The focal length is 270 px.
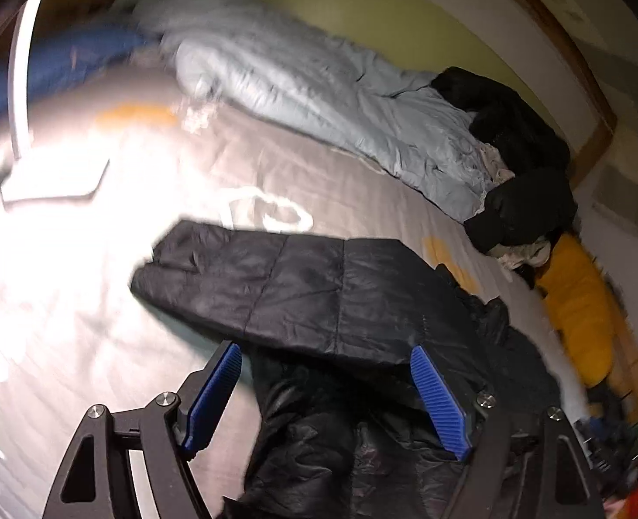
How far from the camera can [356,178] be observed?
48.5cm

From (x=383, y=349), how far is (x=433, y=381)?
5.0cm

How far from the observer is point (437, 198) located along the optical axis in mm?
604

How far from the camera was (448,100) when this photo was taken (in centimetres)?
68.5

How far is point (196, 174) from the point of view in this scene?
288 mm

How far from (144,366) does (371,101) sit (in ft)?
2.670

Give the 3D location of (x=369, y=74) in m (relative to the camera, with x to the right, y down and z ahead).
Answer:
(0.154, -0.584, 0.688)

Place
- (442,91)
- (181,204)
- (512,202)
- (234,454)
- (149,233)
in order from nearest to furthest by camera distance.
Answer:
(234,454)
(149,233)
(181,204)
(512,202)
(442,91)

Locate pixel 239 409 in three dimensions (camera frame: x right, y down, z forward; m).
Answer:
(-0.054, 0.099, 0.153)

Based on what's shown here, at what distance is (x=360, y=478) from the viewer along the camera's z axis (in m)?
0.121

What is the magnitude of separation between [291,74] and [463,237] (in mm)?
546

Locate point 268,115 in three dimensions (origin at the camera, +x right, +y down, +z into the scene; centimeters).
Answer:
(-9.9, -28.3, 46.7)

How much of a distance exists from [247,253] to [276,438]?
0.417 feet

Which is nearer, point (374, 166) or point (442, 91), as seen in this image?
point (374, 166)

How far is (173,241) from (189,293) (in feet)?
0.201

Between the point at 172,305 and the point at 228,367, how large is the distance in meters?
0.080

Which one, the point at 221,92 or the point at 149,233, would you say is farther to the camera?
the point at 221,92

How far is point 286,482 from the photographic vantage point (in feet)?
0.354

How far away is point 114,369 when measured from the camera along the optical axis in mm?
126

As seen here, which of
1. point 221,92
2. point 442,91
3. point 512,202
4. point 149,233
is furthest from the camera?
point 442,91

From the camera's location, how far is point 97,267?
0.523 ft

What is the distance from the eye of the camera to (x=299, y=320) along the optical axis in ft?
0.479

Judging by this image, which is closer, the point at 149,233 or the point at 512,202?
the point at 149,233
